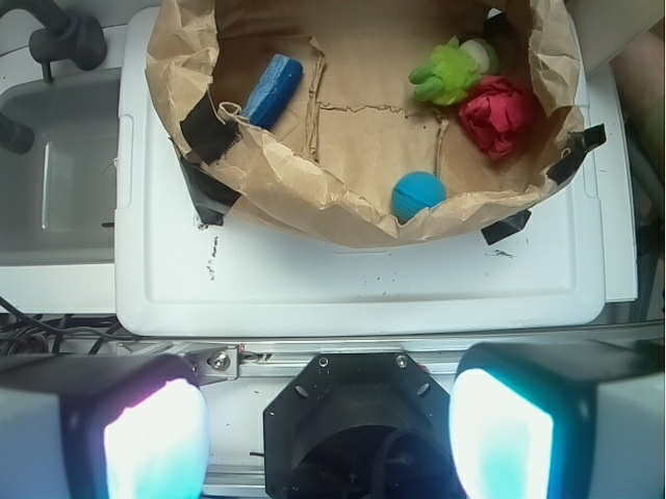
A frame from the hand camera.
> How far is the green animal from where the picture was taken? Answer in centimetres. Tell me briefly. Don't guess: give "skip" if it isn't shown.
Approximately 25.0 cm.
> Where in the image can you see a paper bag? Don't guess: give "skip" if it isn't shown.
(312, 192)
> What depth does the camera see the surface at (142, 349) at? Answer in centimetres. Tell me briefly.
About 29.0 cm from the camera.
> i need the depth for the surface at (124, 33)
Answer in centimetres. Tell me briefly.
31.1 cm from the camera.
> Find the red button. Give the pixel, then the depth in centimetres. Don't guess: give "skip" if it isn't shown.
skip
